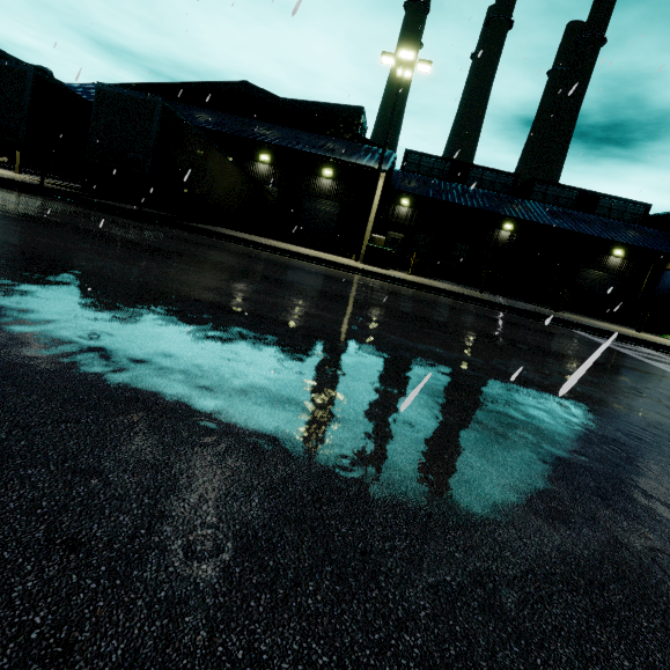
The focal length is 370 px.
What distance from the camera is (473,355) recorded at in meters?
5.61

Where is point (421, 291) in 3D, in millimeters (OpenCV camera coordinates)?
(3460, -1772, 14660)

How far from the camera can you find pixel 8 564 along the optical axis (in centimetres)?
118

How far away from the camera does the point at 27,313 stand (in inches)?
122

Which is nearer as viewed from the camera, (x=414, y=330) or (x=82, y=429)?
(x=82, y=429)

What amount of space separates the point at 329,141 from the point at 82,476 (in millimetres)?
27587

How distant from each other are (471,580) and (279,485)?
0.91m

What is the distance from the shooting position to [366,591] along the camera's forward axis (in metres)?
1.38

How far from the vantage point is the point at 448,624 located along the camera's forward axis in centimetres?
134

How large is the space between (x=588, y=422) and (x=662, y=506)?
4.61ft

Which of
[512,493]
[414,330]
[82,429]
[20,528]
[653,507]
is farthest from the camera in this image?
[414,330]

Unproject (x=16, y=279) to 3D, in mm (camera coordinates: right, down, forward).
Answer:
(-3332, -588, 3877)

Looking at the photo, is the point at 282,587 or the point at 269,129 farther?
the point at 269,129

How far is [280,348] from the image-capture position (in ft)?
12.3

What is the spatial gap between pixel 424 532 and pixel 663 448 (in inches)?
134

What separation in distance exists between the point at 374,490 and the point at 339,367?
5.83 ft

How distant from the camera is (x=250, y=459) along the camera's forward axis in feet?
6.38

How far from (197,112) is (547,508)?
1213 inches

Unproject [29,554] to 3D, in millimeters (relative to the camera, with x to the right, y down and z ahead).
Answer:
(-977, 701, 1218)

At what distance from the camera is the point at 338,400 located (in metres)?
2.90

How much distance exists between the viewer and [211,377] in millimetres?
2753

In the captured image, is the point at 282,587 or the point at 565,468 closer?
the point at 282,587

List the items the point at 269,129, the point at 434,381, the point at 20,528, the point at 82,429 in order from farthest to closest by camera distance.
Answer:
the point at 269,129, the point at 434,381, the point at 82,429, the point at 20,528
